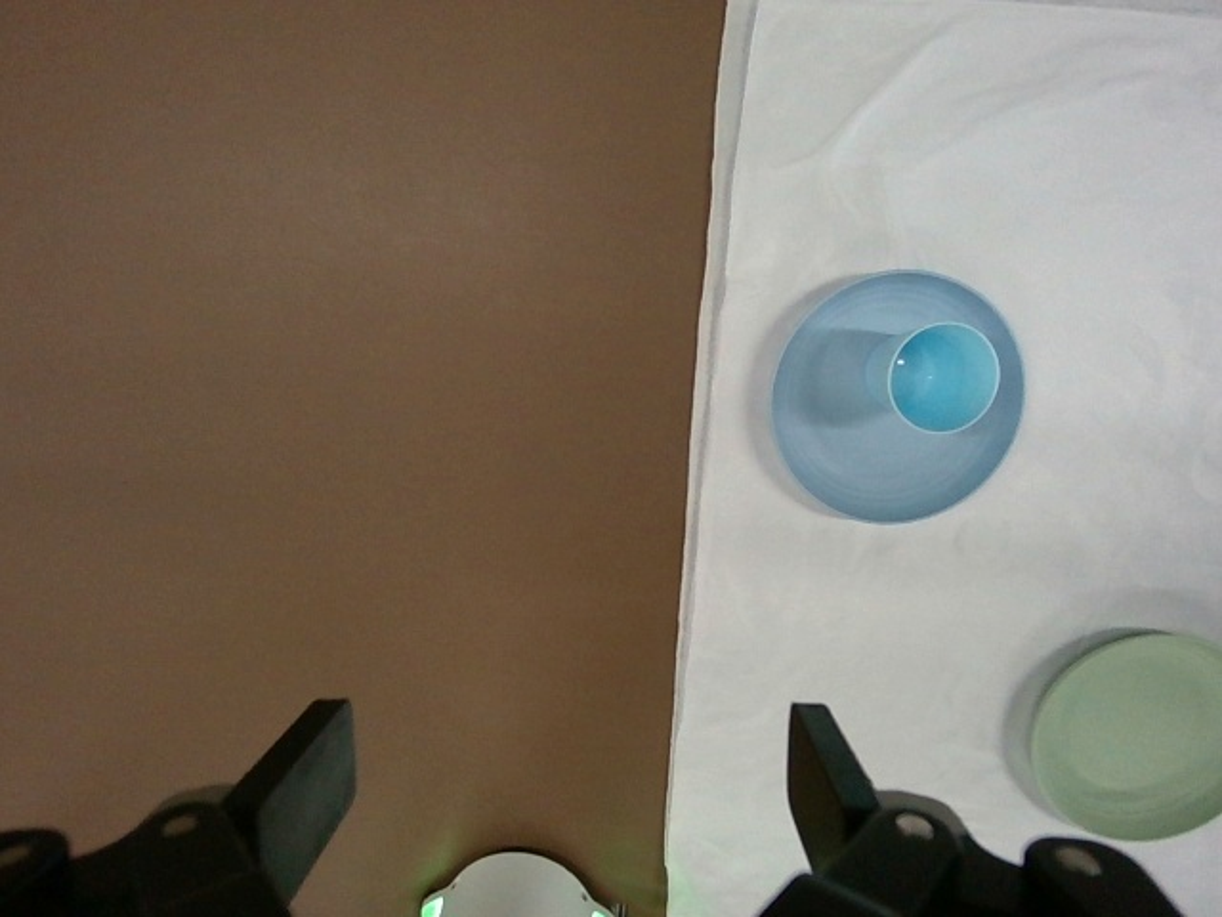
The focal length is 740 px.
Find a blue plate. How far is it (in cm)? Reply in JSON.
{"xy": [863, 463], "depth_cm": 59.8}
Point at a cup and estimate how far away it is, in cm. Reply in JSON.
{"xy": [936, 373], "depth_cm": 55.4}
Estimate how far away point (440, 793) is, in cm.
67.7
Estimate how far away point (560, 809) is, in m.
0.677
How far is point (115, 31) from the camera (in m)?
0.550
